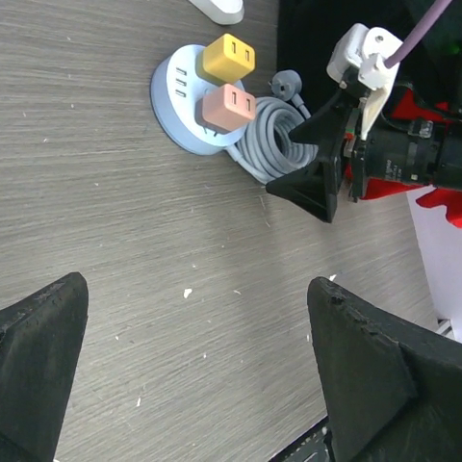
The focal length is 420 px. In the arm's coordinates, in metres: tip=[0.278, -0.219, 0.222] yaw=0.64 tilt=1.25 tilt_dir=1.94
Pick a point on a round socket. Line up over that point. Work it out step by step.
Round socket: pixel (166, 91)
Spot straight below the gripper: (22, 320)
Error right in the picture ≈ 0.093 m
Error up in the picture ≈ 0.212 m
Picture right, in the arm's axes = (cos(yaw), sin(yaw)) = (cos(0.64), sin(0.64)) = (0.802, 0.597)
Picture up, in the arm's axes = (-sin(yaw), cos(yaw)) = (-0.597, 0.802)
Move = error right × picture right + error up × picture up = 0.093 × (0.802, 0.597) + 0.212 × (-0.597, 0.802) = (-0.052, 0.226) m
New position = tip + move = (0.278, -0.219) + (-0.052, 0.226) = (0.226, 0.007) m
Distance to move = √((-0.052)² + 0.226²) = 0.232 m
Lined up before the move (within 0.02 m)? 0.232 ≥ 0.02, so no
